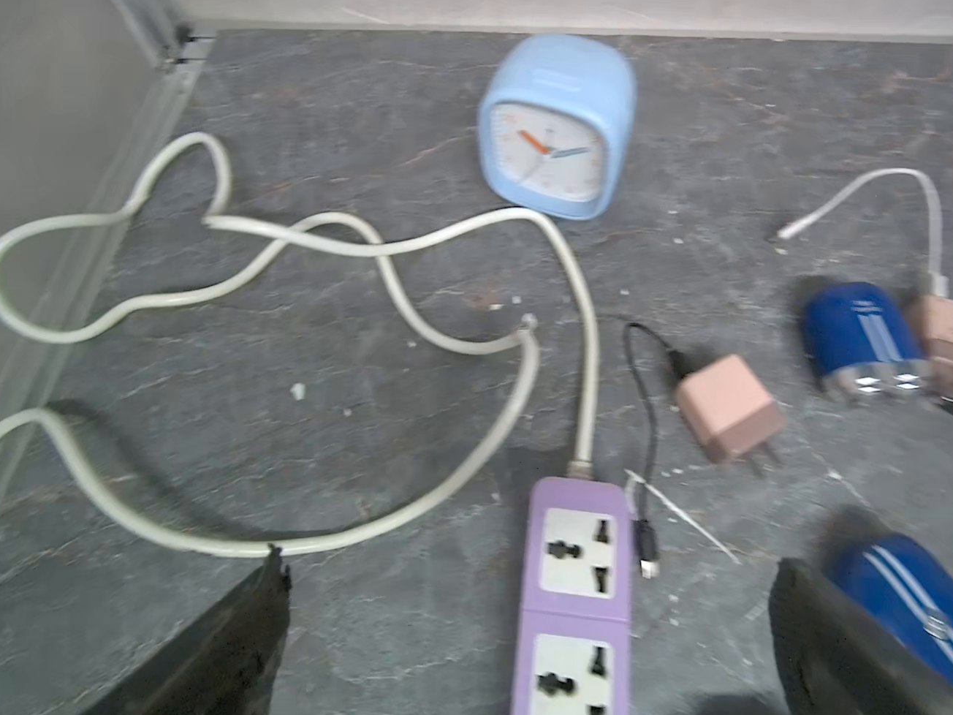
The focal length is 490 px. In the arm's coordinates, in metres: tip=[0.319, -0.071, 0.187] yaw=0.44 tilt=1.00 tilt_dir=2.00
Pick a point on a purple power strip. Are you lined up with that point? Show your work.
Purple power strip: at (576, 627)
Spot straight below the gripper: (523, 611)
Error right in the picture ≈ 0.023 m
Error up in the picture ≈ -0.007 m
Picture right, in the arm's axes = (cos(yaw), sin(yaw)) = (cos(0.44), sin(0.44)) = (0.905, 0.426)
Picture up, in the arm's axes = (-sin(yaw), cos(yaw)) = (-0.426, 0.905)
Move = error right · picture right + error up · picture up = 0.023 · (0.905, 0.426) + (-0.007) · (-0.426, 0.905) = (0.024, 0.003) m
Goal = tip + move = (0.319, -0.071) + (0.024, 0.003) = (0.343, -0.068) m
Distance to move = √(0.024² + 0.003²) = 0.024 m
Lined up (within 0.02 m)? 0.024 ≥ 0.02, so no
